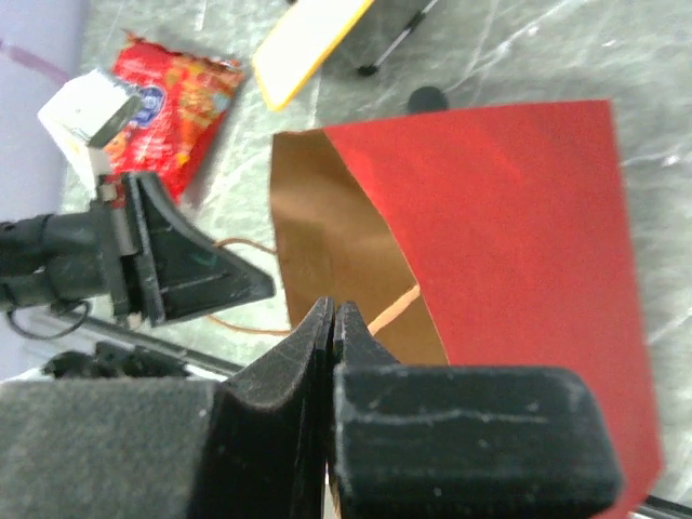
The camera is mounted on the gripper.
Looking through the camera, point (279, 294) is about 22.4 inches away.
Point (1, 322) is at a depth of 29.3 inches.
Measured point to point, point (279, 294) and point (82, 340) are 16.2 inches apart.
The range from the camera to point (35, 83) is 28.7 inches.
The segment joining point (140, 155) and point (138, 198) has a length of 14.8 inches.
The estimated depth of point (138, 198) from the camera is 10.2 inches.
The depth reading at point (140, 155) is 22.9 inches.
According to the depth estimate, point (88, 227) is 10.4 inches from the camera.
